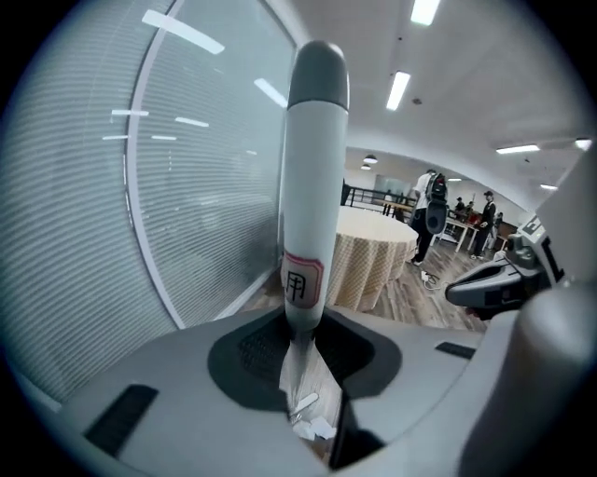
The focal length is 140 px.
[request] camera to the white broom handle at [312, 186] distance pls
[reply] Approx. 2.1 inches.
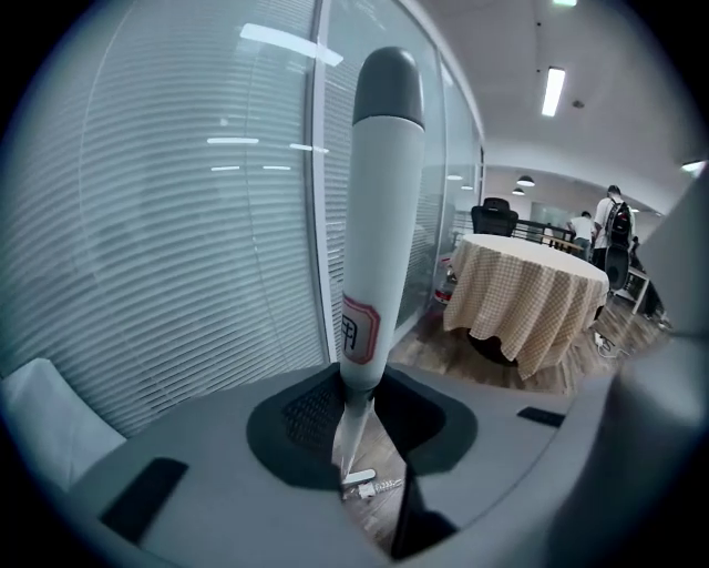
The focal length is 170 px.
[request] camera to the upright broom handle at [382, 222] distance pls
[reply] Approx. 1.9 inches.
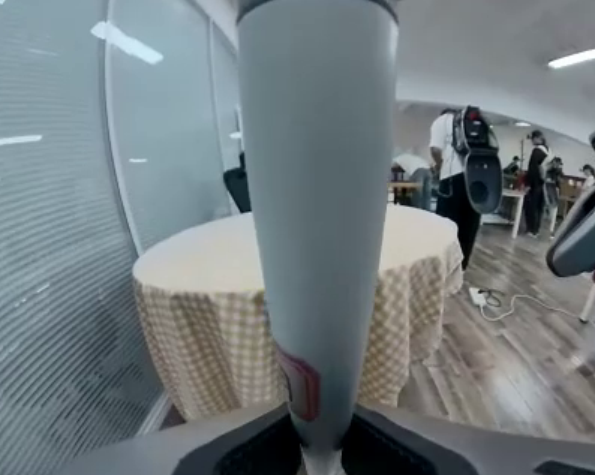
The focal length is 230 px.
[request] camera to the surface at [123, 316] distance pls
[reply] Approx. 30.5 inches.
